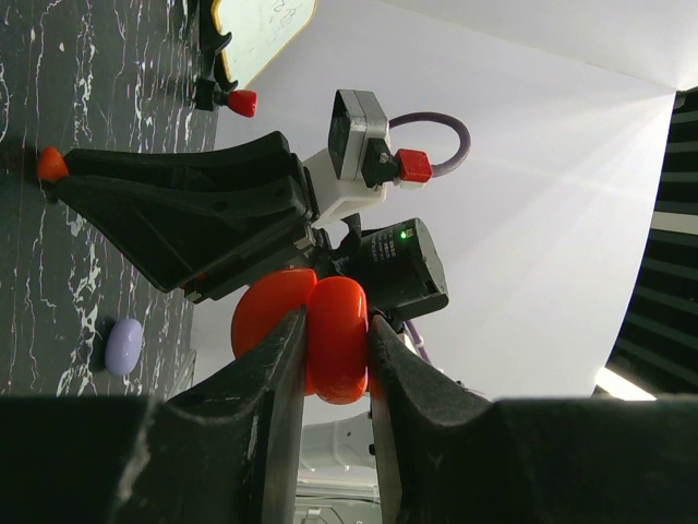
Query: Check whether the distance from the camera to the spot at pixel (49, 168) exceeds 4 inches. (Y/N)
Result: Y
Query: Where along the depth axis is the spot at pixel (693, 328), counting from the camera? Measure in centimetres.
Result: 189.6 centimetres
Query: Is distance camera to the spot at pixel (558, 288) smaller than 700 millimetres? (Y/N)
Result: N
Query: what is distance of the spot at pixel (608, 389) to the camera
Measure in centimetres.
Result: 211.7 centimetres
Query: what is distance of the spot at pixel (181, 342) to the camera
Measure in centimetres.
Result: 73.8 centimetres
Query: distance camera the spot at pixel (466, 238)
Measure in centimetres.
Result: 89.0 centimetres
